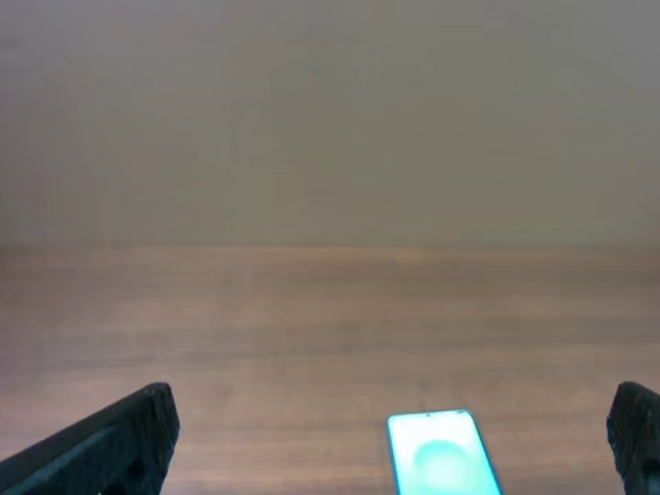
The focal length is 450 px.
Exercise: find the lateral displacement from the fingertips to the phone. 33 millimeters right.
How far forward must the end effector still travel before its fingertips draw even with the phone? 143 millimeters.
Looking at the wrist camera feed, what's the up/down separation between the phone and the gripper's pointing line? 204 millimeters down.
